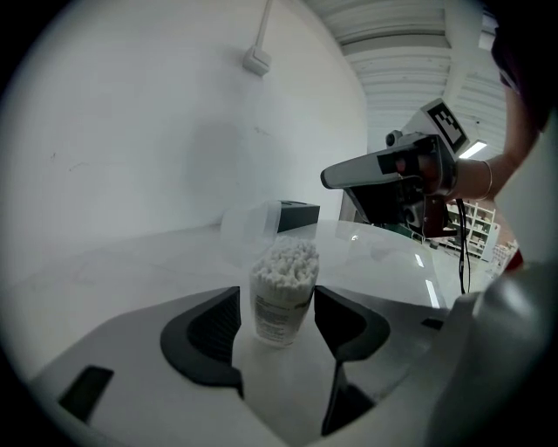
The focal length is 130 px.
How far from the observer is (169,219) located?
0.275 metres

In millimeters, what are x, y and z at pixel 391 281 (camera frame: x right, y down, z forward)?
(203, 104, 183)

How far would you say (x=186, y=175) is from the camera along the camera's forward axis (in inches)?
11.03

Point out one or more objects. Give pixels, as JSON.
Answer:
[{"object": "clear cotton swab container", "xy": [283, 293]}, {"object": "clear lid", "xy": [248, 230]}]

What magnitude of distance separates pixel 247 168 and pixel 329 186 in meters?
0.339

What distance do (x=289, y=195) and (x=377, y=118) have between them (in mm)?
3156

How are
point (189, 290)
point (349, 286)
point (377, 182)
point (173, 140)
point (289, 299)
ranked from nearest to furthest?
point (289, 299) → point (377, 182) → point (189, 290) → point (349, 286) → point (173, 140)

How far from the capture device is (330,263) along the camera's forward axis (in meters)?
0.236

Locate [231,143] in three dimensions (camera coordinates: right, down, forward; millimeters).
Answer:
(-141, -237, 342)

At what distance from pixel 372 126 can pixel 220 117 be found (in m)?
3.600

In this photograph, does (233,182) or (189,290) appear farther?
(233,182)

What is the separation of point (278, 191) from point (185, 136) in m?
0.370

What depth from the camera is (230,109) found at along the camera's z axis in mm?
303

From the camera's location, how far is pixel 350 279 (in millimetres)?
191

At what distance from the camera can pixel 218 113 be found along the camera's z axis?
0.284 metres

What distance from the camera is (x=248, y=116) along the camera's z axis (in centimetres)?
34.7

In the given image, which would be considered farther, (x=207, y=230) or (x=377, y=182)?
(x=207, y=230)

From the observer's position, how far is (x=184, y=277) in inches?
6.09
